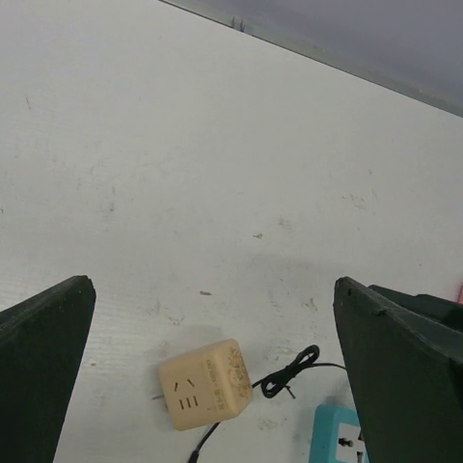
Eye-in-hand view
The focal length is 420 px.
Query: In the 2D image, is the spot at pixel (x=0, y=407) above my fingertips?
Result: no
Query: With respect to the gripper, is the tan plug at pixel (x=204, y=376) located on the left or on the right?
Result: left
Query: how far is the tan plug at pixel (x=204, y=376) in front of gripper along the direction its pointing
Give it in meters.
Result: 0.040
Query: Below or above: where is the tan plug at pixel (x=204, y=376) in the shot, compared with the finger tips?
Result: below
